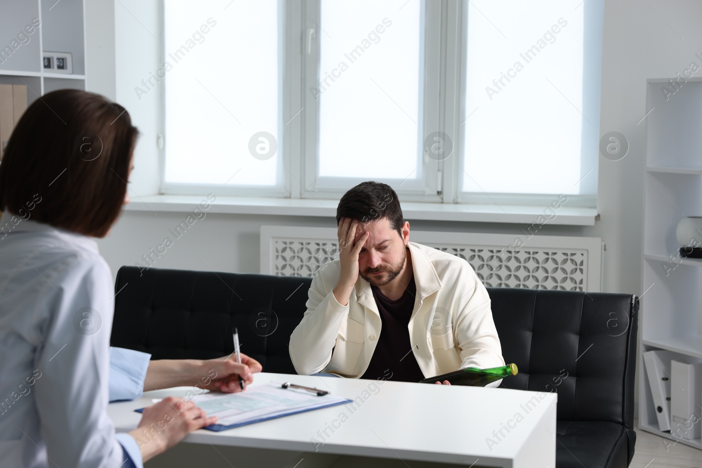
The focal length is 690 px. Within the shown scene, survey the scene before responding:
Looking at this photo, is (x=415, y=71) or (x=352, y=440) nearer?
(x=352, y=440)

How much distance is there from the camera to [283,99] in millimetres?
3859

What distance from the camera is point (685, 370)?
293 centimetres

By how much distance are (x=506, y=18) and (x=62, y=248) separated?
3.05 meters

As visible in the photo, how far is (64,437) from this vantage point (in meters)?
0.93

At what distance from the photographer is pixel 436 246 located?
3443 millimetres

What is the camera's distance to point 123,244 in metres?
3.86

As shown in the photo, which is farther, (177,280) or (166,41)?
(166,41)

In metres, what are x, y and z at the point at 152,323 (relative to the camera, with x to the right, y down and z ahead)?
(-0.68, 0.31, 2.38)

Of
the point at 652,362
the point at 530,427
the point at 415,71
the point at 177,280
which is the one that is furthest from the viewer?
the point at 415,71

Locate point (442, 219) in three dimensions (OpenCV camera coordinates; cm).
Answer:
(45, -7, 339)

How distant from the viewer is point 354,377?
200cm

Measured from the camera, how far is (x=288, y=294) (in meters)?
2.30

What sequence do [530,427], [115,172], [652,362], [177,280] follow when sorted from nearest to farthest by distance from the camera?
1. [115,172]
2. [530,427]
3. [177,280]
4. [652,362]

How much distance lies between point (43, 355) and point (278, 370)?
54.3 inches

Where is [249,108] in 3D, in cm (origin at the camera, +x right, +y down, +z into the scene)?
(-57, -71, 391)

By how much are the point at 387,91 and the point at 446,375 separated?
2283 mm

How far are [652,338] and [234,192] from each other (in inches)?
92.2

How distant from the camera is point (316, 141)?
3.84 meters

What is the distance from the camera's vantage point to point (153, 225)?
3809 mm

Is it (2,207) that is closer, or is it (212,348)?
(2,207)

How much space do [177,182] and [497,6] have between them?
2.04 meters

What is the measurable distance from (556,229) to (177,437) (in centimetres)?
259
